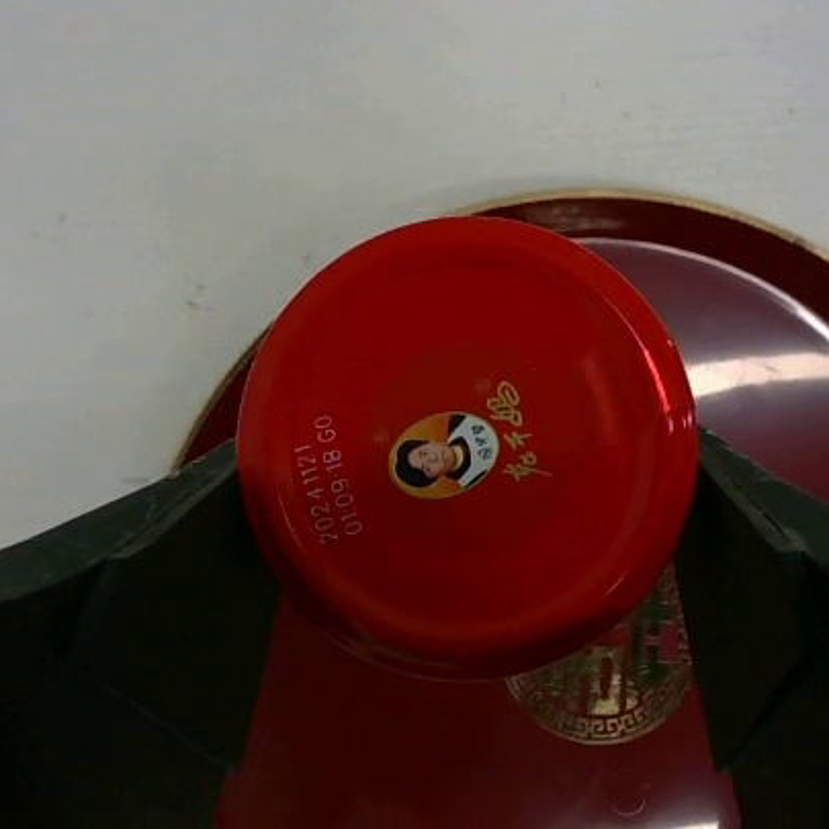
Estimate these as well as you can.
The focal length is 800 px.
* **object width the red-lidded jar at (467, 424):** 2.5 inches
